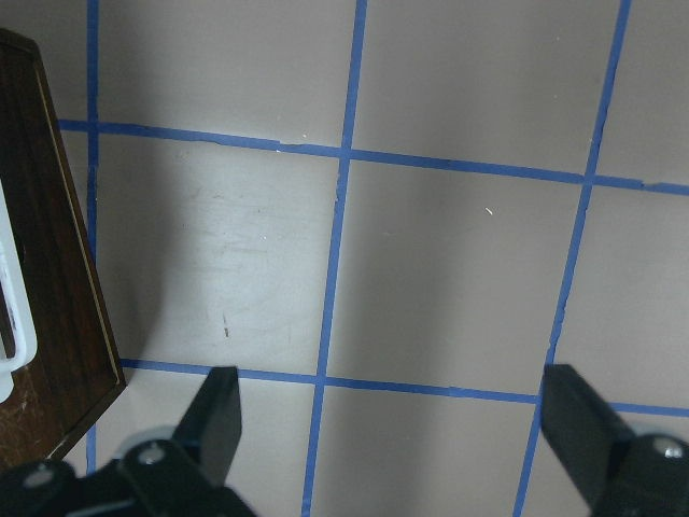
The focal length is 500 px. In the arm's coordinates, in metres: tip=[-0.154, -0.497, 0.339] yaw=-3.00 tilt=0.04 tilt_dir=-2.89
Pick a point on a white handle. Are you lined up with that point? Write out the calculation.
White handle: at (11, 269)
Spot straight below the gripper: (359, 226)
Offset right in the image: about -0.228 m
Offset up in the image: about 0.001 m
Image right, in the arm's axes = (cos(yaw), sin(yaw)) = (cos(-3.00), sin(-3.00)) = (-0.990, -0.141)
Image up, in the arm's axes = (-sin(yaw), cos(yaw)) = (0.141, -0.990)
Move = offset right * image right + offset up * image up = -0.228 * (-0.990, -0.141) + 0.001 * (0.141, -0.990) = (0.226, 0.031) m
Goal = tip + move = (-0.154, -0.497) + (0.226, 0.031) = (0.072, -0.466) m
Length of the move = sqrt(0.226^2 + 0.031^2) = 0.228 m
Lined up (within 0.02 m)? 0.228 >= 0.02, so no
